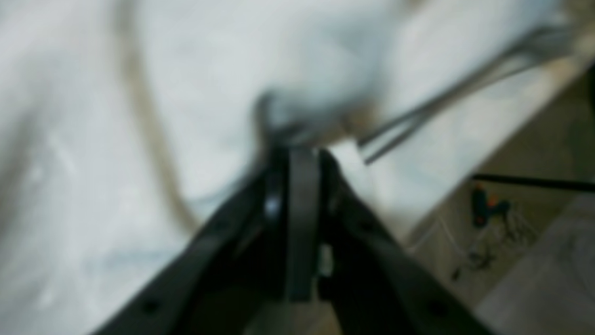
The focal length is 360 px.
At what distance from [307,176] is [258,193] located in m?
0.016

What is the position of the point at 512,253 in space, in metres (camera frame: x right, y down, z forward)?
(0.862, 0.344, 1.405)

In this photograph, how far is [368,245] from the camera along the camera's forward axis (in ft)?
0.263

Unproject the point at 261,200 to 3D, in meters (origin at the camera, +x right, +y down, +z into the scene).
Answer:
(-0.010, 0.009, 0.101)

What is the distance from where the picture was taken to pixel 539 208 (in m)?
1.462

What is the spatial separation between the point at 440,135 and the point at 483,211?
1290 millimetres

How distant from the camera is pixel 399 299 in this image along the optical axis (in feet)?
0.211

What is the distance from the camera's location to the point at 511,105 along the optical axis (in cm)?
20.1

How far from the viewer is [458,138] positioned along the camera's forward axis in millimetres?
186

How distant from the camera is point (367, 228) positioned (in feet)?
0.289

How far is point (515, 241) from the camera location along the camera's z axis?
140.6 cm

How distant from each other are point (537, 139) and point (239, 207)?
1.656m

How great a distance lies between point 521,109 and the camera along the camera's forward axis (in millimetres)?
205

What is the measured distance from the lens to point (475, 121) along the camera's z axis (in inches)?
7.48

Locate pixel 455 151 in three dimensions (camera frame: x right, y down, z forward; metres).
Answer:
(0.082, -0.008, 0.186)
